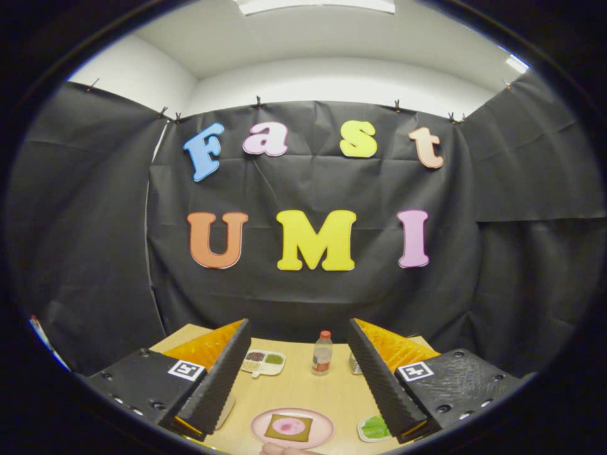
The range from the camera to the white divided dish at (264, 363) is 57.4 cm.
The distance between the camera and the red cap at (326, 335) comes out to 52.1 cm.
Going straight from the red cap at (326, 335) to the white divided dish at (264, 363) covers 29.9 cm.
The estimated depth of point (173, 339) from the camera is 62.5 cm.
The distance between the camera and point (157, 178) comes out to 91.6 cm.
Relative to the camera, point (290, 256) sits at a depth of 91.6 cm.
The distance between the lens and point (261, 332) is 88.8 cm.
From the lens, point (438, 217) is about 83.8 cm away.
